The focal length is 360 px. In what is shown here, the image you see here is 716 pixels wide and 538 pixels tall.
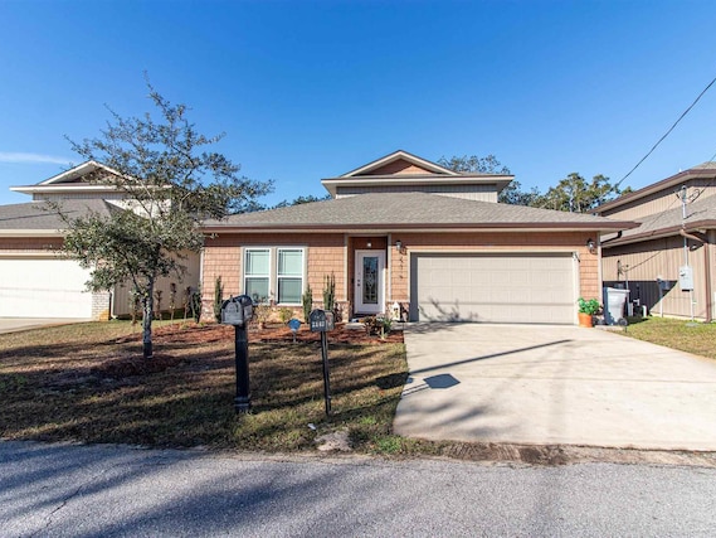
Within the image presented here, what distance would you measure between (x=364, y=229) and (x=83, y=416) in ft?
25.3

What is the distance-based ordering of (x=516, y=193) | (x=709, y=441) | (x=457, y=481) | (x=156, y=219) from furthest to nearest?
(x=516, y=193)
(x=156, y=219)
(x=709, y=441)
(x=457, y=481)

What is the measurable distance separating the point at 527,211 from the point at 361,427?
393 inches

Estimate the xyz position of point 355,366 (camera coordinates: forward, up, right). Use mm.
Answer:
(5787, -1562, -34)

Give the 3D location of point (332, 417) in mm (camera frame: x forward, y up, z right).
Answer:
(3723, -1537, -256)

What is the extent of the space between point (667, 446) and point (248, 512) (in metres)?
3.51

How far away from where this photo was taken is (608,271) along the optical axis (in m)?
15.9

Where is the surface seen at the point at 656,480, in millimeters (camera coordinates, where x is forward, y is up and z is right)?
(2567, -1562, 2205)

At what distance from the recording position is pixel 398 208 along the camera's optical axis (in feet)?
39.8

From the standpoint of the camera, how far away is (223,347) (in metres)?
7.33

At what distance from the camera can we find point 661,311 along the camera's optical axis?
12.2 m

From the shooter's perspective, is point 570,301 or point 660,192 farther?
point 660,192

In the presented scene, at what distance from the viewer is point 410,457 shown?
2933 millimetres

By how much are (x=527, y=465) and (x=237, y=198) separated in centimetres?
588

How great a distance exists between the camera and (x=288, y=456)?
2.99 m

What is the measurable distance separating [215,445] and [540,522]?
2.58 meters

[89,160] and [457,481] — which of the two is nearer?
[457,481]

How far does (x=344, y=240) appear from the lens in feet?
35.9

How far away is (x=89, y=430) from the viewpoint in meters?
3.53

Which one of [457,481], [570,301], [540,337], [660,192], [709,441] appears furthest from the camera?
[660,192]

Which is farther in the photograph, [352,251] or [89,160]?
[352,251]

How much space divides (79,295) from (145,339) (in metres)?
8.29

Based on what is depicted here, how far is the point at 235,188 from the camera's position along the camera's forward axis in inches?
256
